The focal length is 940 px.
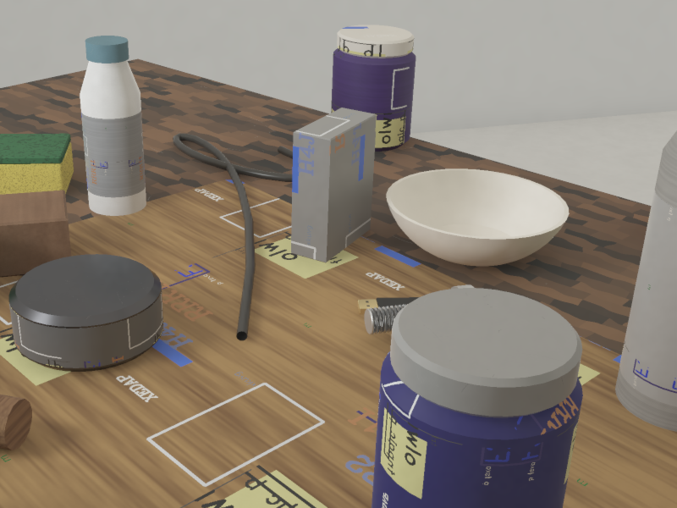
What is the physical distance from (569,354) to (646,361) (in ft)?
0.650

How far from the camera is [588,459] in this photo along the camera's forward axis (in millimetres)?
467

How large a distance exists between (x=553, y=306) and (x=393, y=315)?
12.4 cm

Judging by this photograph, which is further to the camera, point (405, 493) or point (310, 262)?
point (310, 262)

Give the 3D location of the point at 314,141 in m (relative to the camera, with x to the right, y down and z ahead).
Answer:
(-0.016, -0.074, 0.621)

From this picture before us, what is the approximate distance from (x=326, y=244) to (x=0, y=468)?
27.5cm

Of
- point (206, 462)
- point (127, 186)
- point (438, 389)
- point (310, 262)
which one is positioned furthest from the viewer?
point (127, 186)

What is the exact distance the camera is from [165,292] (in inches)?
23.88

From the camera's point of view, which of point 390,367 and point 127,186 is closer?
point 390,367

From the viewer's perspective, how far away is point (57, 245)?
0.617 meters

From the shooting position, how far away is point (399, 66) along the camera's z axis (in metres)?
0.833

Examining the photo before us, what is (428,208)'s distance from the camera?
2.335 feet

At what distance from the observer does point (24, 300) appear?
51.8cm

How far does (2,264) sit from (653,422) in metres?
0.410

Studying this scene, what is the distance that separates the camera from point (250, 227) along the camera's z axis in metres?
0.687

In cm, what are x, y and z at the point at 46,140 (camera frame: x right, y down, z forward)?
(-23.6, -9.2, 75.9)

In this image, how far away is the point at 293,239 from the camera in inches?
25.95
